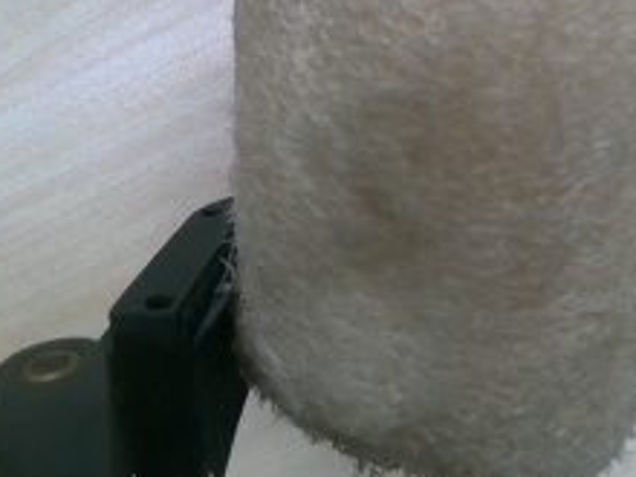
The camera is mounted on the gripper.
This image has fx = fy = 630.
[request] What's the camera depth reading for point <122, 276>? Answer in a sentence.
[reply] The camera is 162 mm from point <122, 276>.
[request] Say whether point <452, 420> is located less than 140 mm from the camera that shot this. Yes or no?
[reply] yes
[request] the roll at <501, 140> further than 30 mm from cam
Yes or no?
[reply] yes
